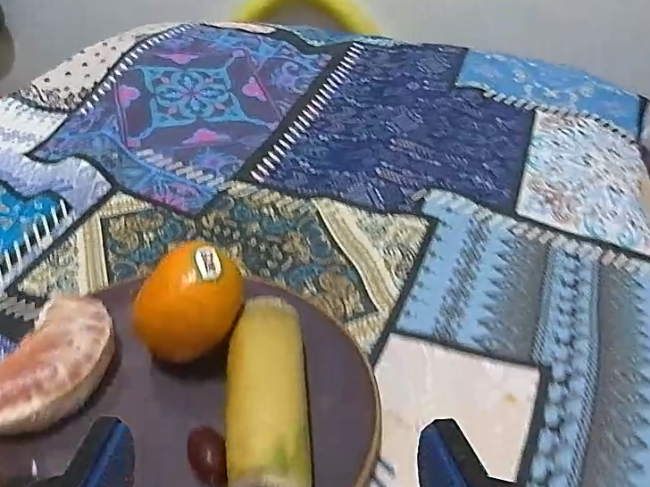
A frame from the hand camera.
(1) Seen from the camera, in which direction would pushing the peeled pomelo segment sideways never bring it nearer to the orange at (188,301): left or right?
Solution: left
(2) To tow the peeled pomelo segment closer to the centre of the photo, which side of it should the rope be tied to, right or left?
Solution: right
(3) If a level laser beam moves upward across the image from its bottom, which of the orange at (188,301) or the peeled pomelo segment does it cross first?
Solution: the peeled pomelo segment
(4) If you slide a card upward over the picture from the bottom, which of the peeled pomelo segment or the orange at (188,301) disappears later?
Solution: the orange
